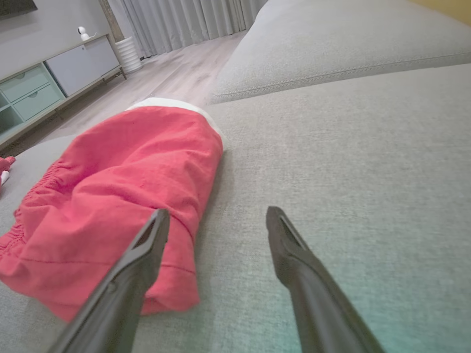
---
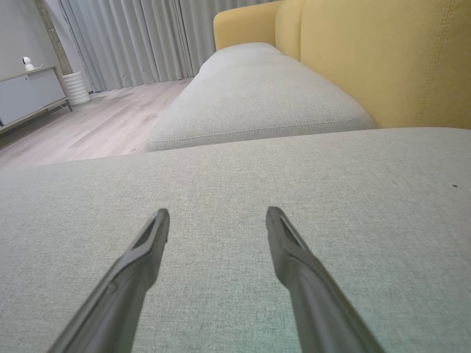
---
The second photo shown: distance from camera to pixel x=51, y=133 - 204.2 cm
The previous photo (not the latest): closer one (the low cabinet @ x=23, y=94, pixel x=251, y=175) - pixel x=251, y=175
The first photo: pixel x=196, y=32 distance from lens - 344.4 cm
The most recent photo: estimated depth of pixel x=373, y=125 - 57.8 cm
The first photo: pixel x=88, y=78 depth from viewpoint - 229.4 cm
